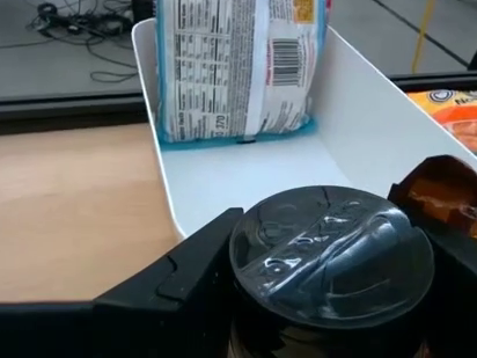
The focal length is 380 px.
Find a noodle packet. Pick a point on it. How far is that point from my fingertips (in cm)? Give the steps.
Where the fingertips would meet: pixel (315, 218), depth ≈ 11.0 cm
Noodle packet: pixel (237, 39), depth ≈ 22.5 cm
Forward = object depth − fingertip depth = 22.5 − 11.0 = 11.5 cm
Right of the fingertips ≈ -3.6 cm
Down from the fingertips ≈ -8.7 cm
Total distance = √(forward² + right² + down²) = √(11.5² + (-3.6)² + (-8.7)²) = 14.9 cm
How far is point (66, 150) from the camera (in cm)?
25.0
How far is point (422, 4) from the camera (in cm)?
334.4
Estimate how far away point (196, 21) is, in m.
0.216
